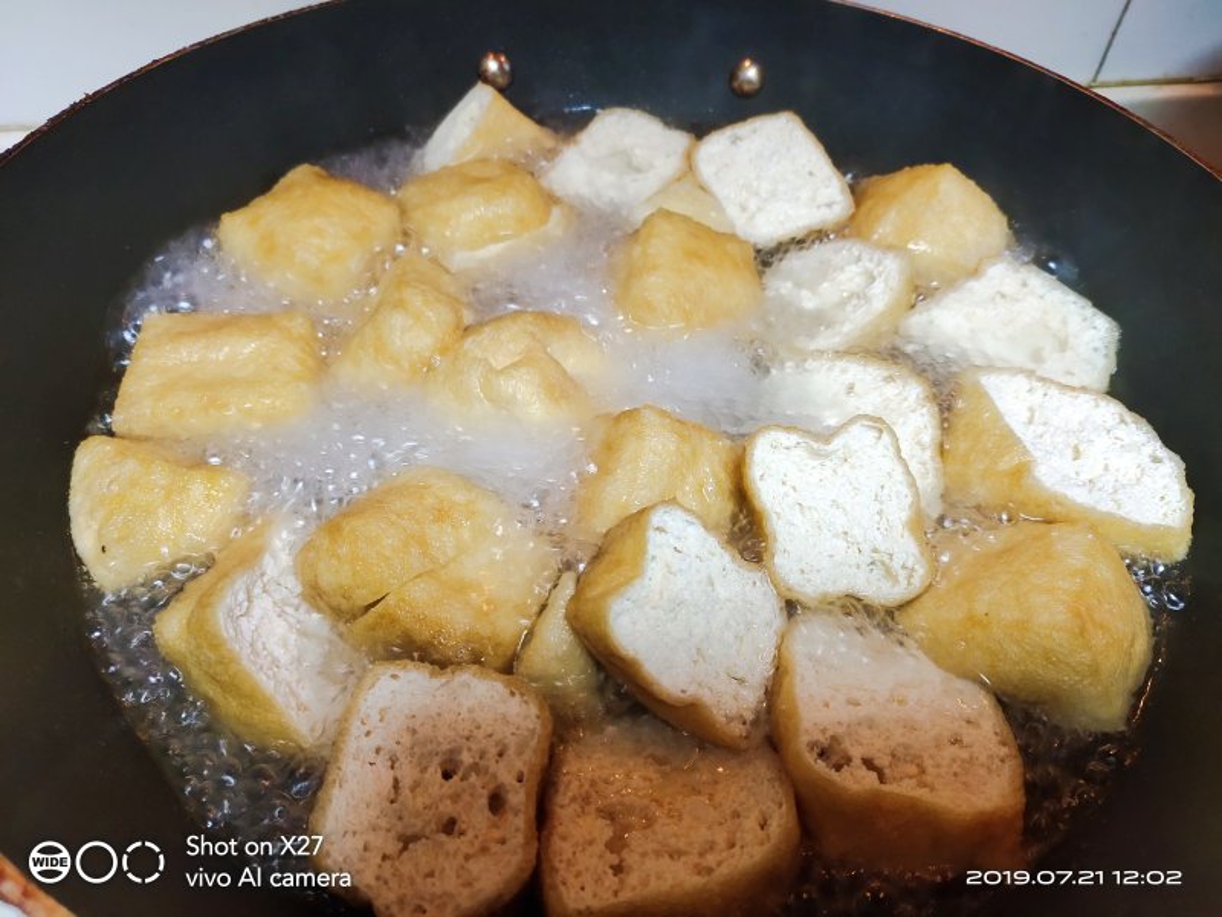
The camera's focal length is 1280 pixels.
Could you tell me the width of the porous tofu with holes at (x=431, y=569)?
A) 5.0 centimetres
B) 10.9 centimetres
A
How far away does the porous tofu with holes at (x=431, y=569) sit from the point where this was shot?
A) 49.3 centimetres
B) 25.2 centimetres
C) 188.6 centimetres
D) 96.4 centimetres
B
